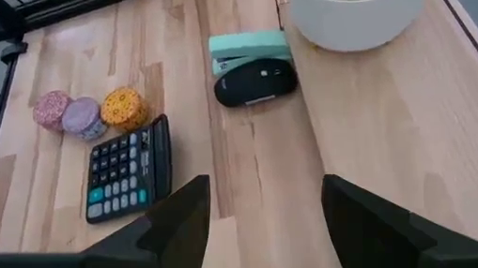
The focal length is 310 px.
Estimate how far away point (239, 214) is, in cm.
36.8
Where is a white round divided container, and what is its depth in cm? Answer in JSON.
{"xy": [360, 6], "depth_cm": 28.7}
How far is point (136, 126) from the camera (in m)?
0.449
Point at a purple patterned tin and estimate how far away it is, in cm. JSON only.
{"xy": [83, 123], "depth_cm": 44.5}
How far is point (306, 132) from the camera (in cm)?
39.4
